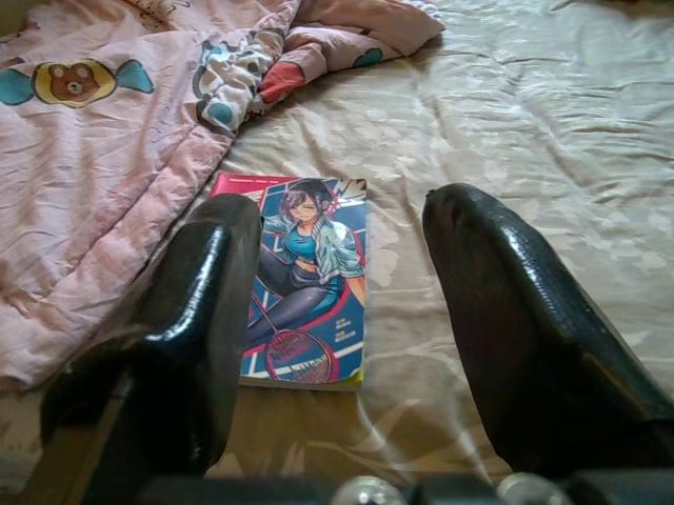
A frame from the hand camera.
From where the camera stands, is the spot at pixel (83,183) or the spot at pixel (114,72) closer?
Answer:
The spot at pixel (83,183).
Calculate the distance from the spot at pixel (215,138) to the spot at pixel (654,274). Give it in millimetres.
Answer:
Approx. 438 millimetres.
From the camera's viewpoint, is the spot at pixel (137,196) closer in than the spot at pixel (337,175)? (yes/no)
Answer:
Yes.
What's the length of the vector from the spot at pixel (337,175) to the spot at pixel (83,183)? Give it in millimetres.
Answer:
Approx. 239 millimetres.
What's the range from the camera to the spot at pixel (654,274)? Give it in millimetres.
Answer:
Approx. 366 millimetres.
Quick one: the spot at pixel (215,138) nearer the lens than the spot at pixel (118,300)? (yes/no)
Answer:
No.
